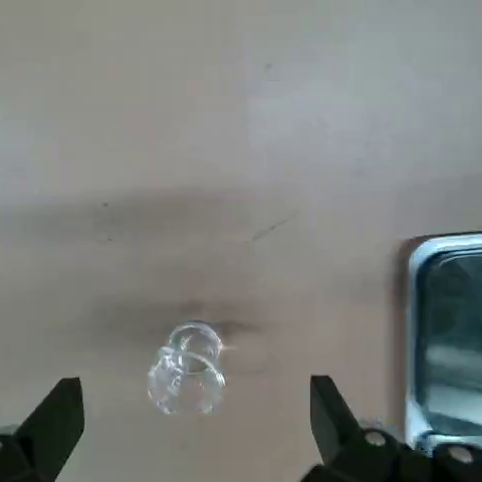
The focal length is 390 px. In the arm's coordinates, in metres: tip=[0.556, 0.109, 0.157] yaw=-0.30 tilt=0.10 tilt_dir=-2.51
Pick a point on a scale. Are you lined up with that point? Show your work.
Scale: pixel (481, 342)
Where the gripper would land: (221, 276)
Offset right in the image ≈ 0.184 m
Offset up in the image ≈ -0.040 m
Image right, in the arm's axes = (cos(yaw), sin(yaw)) = (cos(-0.30), sin(-0.30)) = (0.955, -0.296)
Image up, in the arm's axes = (-sin(yaw), cos(yaw)) = (0.296, 0.955)
Move = offset right × image right + offset up × image up = 0.184 × (0.955, -0.296) + (-0.040) × (0.296, 0.955) = (0.164, -0.093) m
New position = tip + move = (0.556, 0.109) + (0.164, -0.093) = (0.720, 0.016) m
Length of the move = √(0.164² + (-0.093)²) = 0.189 m
Lined up (within 0.02 m)? 0.189 ≥ 0.02, so no
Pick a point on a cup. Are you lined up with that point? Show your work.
Cup: pixel (188, 371)
Where the gripper would land: (221, 276)
Offset right in the image ≈ -0.028 m
Offset up in the image ≈ -0.081 m
Image right, in the arm's axes = (cos(yaw), sin(yaw)) = (cos(-0.30), sin(-0.30)) = (0.955, -0.296)
Image up, in the arm's axes = (-sin(yaw), cos(yaw)) = (0.296, 0.955)
Move = offset right × image right + offset up × image up = -0.028 × (0.955, -0.296) + (-0.081) × (0.296, 0.955) = (-0.051, -0.069) m
New position = tip + move = (0.556, 0.109) + (-0.051, -0.069) = (0.505, 0.040) m
Length of the move = √((-0.051)² + (-0.069)²) = 0.086 m
Lined up (within 0.02 m)? 0.086 ≥ 0.02, so no
